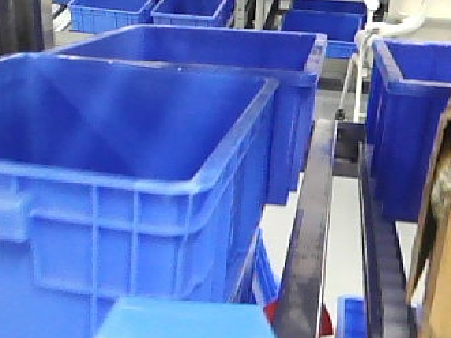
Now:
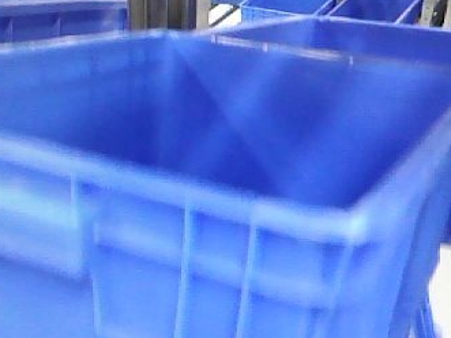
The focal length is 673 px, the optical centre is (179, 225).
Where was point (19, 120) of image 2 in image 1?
out of view
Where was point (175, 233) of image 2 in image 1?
[85, 203]
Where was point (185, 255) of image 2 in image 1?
[94, 216]
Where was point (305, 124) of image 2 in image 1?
[150, 120]
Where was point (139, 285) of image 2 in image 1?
[63, 242]
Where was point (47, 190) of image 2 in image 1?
out of view
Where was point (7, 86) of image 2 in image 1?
out of view
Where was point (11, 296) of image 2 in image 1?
out of view
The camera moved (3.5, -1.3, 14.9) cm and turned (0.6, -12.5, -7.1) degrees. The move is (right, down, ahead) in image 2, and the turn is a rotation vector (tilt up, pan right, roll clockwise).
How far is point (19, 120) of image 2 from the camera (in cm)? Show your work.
In image 1: out of view, so can't triangulate
Depth ≈ 50.9 cm
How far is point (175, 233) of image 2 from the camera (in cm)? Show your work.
In image 1: (85, 203)
Lens distortion: small
Without the rotation = (85, 203) rotated by (-0.6, 12.5, 7.1) degrees = (235, 208)
Parallax in x = 235 - 175 = 60 px
Pixels from centre = 235 - 179 = 56 px
Depth = (focal length * move right - pixels from centre * move ahead) / parallax = (673 * 3.5 - 56 * 14.9) / 60 = (2355.5 - 834.4) / 60 = 1521.1 / 60 = 25.4 cm
